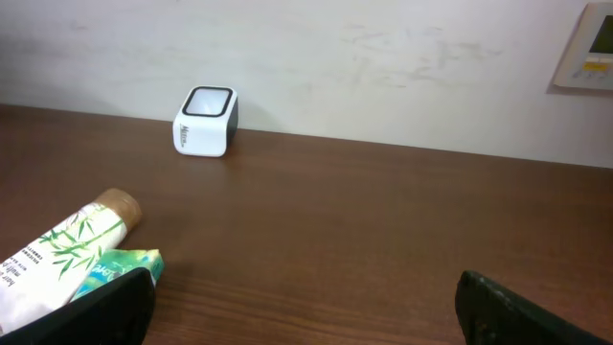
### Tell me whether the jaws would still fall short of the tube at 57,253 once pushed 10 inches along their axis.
No.

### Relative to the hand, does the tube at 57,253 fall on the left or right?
Left.

